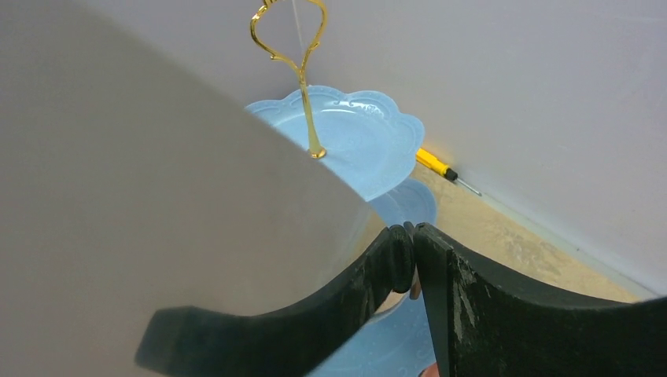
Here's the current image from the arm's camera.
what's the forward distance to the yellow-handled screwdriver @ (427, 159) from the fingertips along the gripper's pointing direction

around 12 in

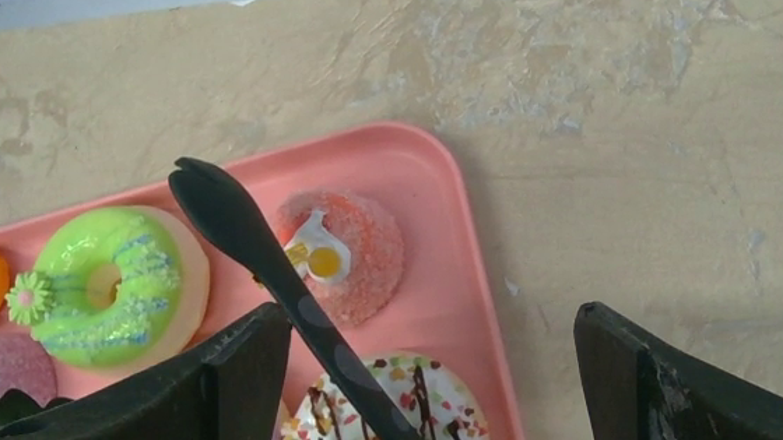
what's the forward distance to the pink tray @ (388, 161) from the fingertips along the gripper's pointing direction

around 4 in

